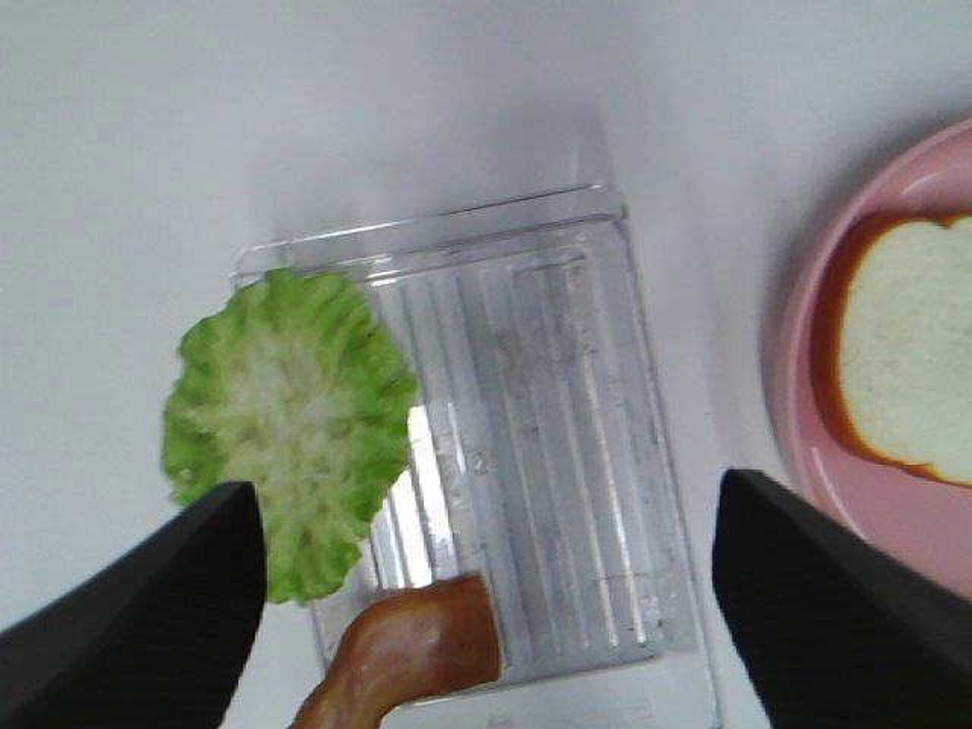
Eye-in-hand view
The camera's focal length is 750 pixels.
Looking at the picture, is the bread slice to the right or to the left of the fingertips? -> right
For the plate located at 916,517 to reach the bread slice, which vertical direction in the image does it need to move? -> up
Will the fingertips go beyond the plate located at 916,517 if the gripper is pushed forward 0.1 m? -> No.
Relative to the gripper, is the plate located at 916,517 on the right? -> Yes.
